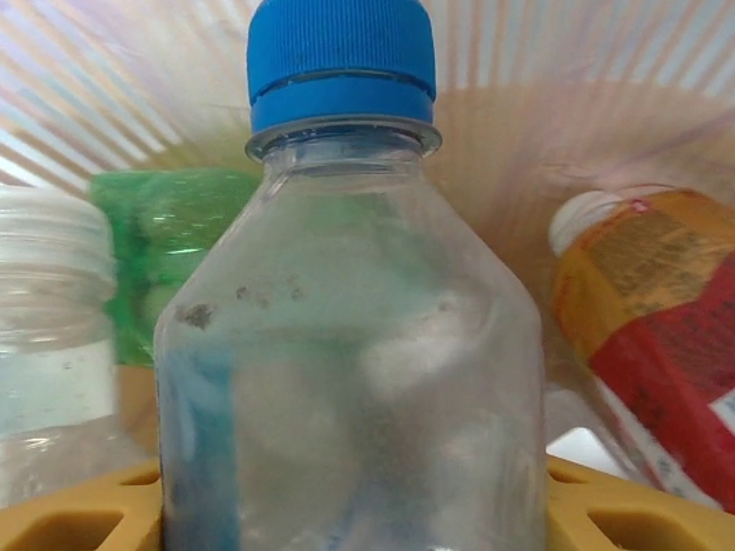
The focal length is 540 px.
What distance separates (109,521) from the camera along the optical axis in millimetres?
70

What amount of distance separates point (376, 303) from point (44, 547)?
0.053m

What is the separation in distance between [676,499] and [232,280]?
66 millimetres

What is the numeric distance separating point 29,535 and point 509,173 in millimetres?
194

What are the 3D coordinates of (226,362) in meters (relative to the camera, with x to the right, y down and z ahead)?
(-0.016, 0.010, 0.060)

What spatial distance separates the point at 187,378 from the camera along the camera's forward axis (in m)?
0.063

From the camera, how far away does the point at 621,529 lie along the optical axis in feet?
0.238

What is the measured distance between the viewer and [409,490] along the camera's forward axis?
0.193 feet

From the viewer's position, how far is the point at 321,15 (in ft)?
0.227

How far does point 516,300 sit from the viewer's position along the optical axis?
7.3 centimetres

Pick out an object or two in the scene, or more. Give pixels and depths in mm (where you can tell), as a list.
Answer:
- crumpled green bottle (166,247)
- blue cap (343,47): 68 mm
- red label (680,325)
- clear white-capped bottle (8,325)
- tall pale pink plastic bin (119,77)

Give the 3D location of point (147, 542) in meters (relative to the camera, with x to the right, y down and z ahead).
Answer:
(-0.027, 0.032, 0.064)

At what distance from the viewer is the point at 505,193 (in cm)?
22.8

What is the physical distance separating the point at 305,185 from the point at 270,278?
15mm

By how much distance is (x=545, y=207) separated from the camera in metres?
0.230
